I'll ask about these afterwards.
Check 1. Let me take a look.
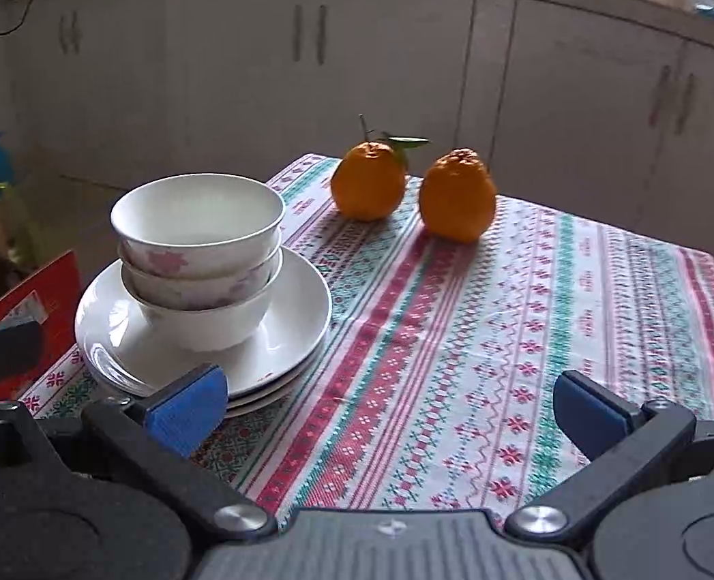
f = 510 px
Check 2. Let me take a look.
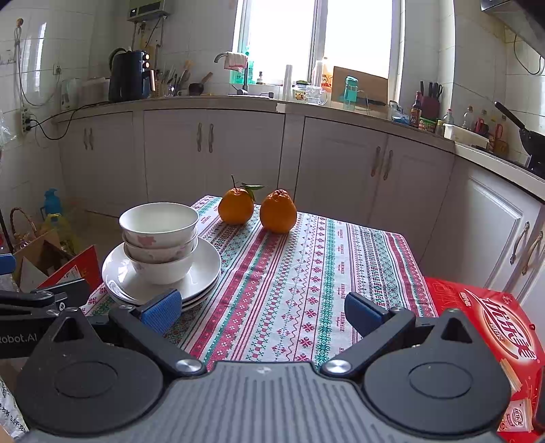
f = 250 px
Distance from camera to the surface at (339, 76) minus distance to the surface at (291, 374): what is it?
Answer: 46.6 inches
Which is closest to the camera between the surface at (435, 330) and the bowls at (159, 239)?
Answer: The surface at (435, 330)
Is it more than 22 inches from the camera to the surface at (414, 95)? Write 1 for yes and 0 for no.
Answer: 1
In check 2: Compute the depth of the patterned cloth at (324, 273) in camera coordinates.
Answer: 17.6 inches
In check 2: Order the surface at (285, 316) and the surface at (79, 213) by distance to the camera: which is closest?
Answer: The surface at (285, 316)
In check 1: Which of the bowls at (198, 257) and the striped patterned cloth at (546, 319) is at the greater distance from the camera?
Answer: The striped patterned cloth
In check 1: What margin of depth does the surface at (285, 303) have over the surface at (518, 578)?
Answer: 13.2 inches
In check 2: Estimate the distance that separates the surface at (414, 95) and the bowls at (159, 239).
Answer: 65.3 inches
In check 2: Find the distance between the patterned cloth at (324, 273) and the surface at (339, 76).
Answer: 51.7 inches
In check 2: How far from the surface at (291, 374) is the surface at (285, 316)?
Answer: 12.1 inches
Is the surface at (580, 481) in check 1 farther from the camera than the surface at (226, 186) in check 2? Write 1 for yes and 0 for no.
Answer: 0
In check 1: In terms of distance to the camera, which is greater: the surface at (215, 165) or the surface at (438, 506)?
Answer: The surface at (215, 165)
